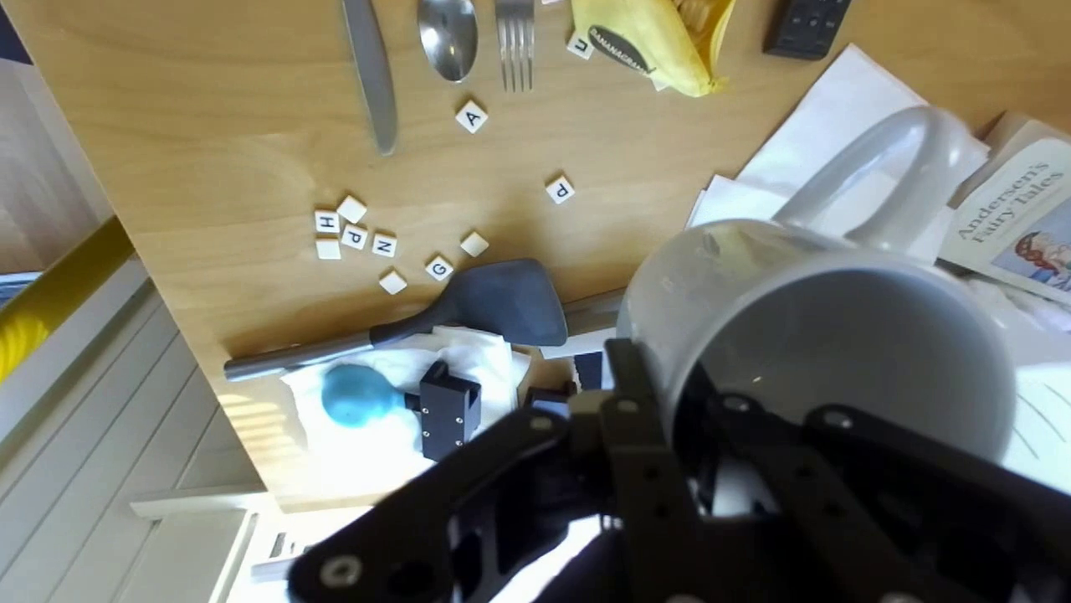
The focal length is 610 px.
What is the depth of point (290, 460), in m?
0.695
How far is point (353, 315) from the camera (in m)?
0.587
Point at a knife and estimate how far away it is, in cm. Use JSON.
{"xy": [362, 26], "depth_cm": 43.7}
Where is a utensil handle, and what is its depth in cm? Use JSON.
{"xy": [288, 358], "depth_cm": 58.4}
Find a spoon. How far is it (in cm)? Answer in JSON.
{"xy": [444, 34], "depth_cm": 43.3}
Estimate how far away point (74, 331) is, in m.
1.092
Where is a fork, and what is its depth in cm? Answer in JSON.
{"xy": [511, 57], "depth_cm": 45.6}
